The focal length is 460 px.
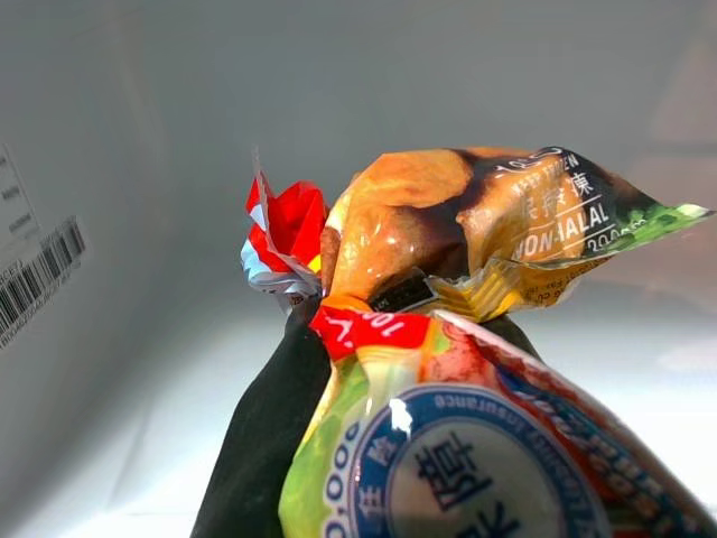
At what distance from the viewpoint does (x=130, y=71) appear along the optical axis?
19.9cm

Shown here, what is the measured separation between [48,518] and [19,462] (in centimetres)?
2.2

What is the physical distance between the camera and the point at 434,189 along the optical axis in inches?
2.84

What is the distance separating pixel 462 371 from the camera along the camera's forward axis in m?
0.060

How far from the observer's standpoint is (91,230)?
0.187 metres

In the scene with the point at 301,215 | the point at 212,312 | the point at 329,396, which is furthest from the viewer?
the point at 212,312

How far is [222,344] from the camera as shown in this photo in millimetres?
193

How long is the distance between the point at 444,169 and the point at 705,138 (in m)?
0.213

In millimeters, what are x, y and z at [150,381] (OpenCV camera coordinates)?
(-82, 47, 180)

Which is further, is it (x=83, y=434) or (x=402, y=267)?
(x=83, y=434)

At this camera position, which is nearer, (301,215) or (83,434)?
(301,215)

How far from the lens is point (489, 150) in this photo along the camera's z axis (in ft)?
0.269

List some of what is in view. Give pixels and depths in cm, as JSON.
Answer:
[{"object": "barcode sticker", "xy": [39, 270], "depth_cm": 16.2}, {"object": "snack bag", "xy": [471, 371], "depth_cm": 6.0}]

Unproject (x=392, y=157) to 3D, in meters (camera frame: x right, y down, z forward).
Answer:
(0.007, -0.019, 0.082)

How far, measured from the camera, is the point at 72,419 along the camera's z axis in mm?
162

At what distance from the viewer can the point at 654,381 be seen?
0.187 metres

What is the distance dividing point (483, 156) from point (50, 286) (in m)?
0.162

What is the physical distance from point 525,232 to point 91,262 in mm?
179
